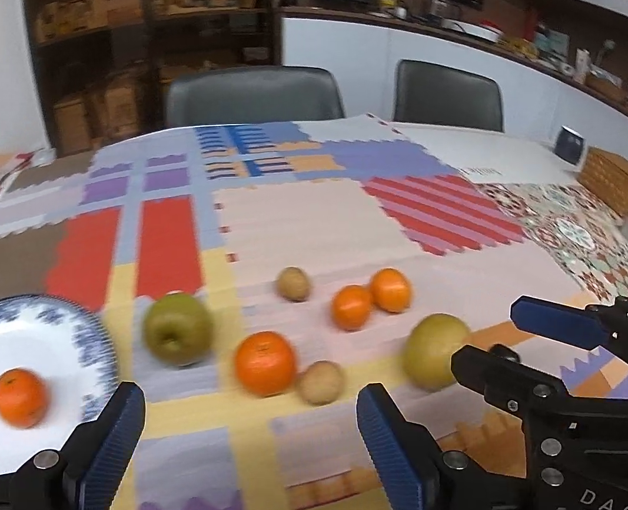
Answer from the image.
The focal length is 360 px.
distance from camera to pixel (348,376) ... 236mm
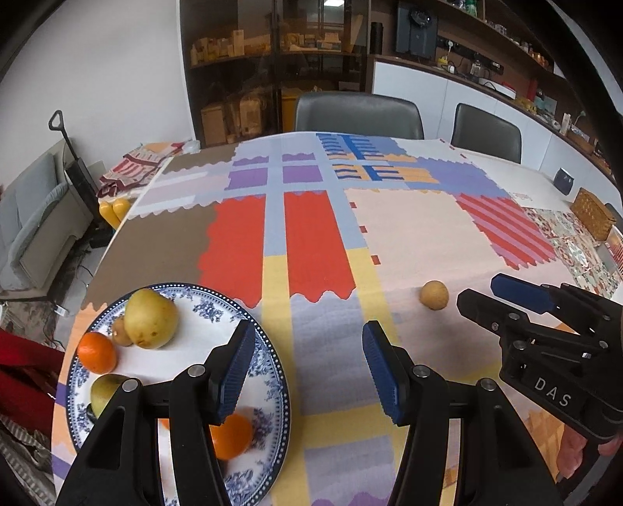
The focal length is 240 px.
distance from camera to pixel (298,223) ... 278mm
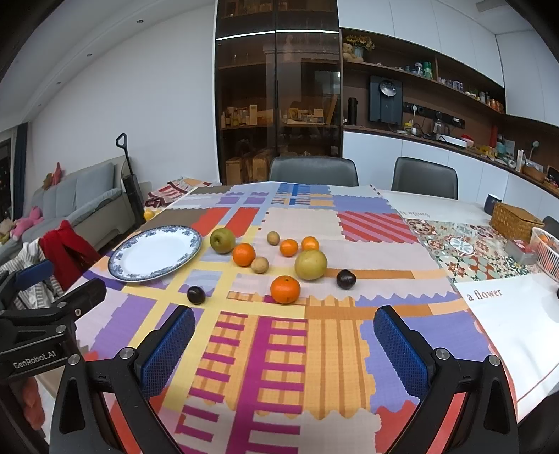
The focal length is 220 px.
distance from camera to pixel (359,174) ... 1272mm
